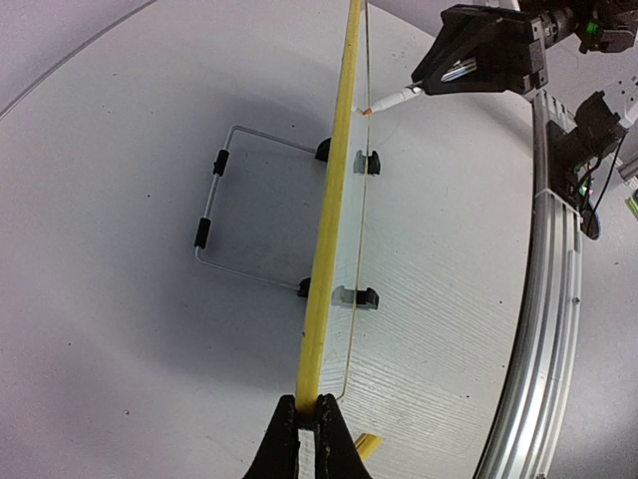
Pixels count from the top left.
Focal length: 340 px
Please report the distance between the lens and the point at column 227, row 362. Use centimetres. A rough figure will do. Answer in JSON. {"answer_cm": 27}
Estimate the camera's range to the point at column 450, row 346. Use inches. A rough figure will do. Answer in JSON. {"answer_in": 13}
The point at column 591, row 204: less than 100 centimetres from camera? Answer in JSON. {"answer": true}
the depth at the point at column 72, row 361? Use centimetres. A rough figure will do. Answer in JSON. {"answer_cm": 23}
